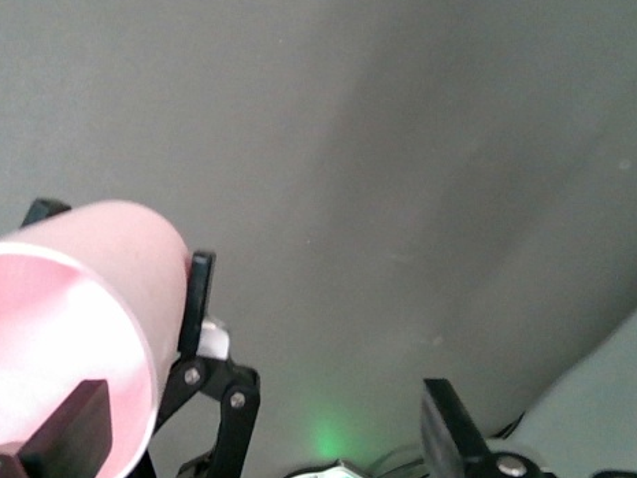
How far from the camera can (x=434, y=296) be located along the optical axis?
2.299ft

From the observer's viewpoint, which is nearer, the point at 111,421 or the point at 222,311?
the point at 111,421

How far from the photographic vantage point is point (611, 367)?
729 millimetres

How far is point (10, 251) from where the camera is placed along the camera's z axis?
13.0cm

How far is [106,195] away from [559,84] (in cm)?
52.0

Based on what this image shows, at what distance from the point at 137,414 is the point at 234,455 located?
0.052 metres

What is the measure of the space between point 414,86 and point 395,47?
48 mm

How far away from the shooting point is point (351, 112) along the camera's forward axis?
0.576 meters

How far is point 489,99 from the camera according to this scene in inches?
23.13

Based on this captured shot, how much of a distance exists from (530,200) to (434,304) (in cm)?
17.8

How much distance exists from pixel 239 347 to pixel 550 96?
0.484 meters

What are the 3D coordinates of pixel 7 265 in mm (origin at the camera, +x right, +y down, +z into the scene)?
(-100, 8, 166)

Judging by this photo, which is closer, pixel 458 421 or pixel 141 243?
pixel 458 421

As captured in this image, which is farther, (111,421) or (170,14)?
(170,14)

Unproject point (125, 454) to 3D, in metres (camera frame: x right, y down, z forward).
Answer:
(-0.056, 0.062, 0.153)

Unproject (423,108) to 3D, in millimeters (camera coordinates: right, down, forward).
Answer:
(116, -144, 584)

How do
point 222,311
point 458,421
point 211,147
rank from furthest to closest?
point 222,311 > point 211,147 > point 458,421

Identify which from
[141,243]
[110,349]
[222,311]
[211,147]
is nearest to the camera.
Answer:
[141,243]

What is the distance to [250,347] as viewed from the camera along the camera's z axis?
0.707 meters

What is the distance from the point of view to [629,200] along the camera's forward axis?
66.6 cm

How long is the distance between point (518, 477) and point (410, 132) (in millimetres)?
521

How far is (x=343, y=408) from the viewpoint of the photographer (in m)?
0.777

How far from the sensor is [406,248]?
66.3 cm
